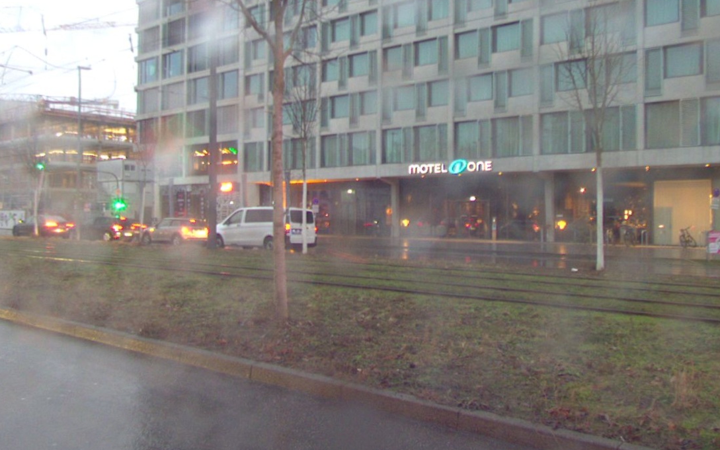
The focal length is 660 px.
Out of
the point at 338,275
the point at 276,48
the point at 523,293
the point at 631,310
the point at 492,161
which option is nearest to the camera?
the point at 276,48

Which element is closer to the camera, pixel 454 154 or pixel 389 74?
pixel 454 154

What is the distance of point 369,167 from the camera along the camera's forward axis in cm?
4653

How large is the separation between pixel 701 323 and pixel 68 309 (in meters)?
7.83

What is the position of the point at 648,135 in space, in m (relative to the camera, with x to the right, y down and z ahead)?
(15.26, -4.66, 35.65)

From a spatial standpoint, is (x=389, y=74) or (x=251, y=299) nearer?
(x=251, y=299)

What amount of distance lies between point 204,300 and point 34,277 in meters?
6.03

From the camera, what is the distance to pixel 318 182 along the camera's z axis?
50.3 m

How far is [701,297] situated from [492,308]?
13.5 ft

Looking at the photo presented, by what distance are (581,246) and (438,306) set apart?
3094cm

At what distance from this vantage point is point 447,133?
42.6 meters

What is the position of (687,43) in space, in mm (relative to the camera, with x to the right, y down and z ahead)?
(16758, -9033, 34304)

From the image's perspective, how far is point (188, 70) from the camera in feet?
208

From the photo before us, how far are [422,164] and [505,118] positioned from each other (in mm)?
6272

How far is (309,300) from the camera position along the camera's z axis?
968cm

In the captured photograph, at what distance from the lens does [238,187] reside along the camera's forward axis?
5877cm

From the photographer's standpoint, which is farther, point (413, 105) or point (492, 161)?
point (413, 105)

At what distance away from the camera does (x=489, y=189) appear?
4339 centimetres

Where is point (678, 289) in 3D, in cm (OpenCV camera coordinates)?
(556, 109, 1190)

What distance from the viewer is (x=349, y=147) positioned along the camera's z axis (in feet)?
158

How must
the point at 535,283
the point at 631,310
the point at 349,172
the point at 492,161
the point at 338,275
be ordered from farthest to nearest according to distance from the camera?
the point at 349,172 > the point at 492,161 > the point at 338,275 > the point at 535,283 > the point at 631,310

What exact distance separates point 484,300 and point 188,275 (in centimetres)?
686

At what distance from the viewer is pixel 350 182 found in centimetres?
5046
